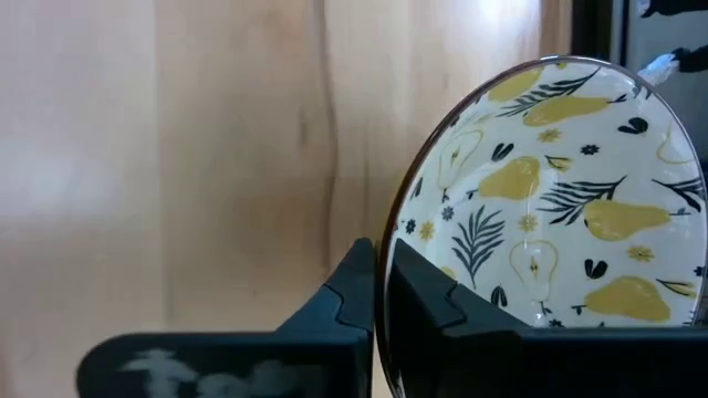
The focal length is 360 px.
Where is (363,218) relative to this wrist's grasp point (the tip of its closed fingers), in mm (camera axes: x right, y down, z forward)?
(-6, -11, 27)

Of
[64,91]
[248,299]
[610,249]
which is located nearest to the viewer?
[64,91]

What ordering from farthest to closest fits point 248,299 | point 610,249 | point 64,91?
point 610,249, point 248,299, point 64,91

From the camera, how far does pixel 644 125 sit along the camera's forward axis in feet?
0.392

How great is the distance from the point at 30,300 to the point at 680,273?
0.673ft

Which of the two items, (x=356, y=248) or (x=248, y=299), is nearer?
(x=356, y=248)

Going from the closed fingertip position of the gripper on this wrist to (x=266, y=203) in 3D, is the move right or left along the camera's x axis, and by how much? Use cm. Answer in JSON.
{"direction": "left", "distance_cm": 3.9}

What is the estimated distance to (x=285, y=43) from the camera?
11.9 centimetres

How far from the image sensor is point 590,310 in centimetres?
14.1

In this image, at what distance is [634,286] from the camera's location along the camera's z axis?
13.5 centimetres

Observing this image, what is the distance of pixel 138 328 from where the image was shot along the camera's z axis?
0.348 ft

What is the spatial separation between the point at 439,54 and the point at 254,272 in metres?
0.111

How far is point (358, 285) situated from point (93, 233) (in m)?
0.078

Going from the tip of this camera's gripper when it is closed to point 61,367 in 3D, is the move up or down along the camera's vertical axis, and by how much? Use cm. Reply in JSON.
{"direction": "down", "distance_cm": 2.8}

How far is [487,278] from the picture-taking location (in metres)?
0.144

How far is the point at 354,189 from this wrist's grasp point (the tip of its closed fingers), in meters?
0.034

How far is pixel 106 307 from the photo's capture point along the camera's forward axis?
4.02 inches

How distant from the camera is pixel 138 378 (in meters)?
0.034

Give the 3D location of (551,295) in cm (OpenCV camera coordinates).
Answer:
(8.2, 4.0, 14.7)

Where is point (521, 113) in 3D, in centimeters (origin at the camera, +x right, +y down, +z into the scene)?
(5.8, -2.9, 12.2)

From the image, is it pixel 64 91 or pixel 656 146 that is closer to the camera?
pixel 64 91

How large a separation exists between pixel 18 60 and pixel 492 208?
0.155 m

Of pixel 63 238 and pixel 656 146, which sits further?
pixel 656 146

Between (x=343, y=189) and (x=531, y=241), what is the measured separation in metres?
0.082

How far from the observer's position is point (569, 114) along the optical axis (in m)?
0.124

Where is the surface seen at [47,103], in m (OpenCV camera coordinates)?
(-0.080, -0.025, 0.093)

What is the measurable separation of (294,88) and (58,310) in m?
0.094
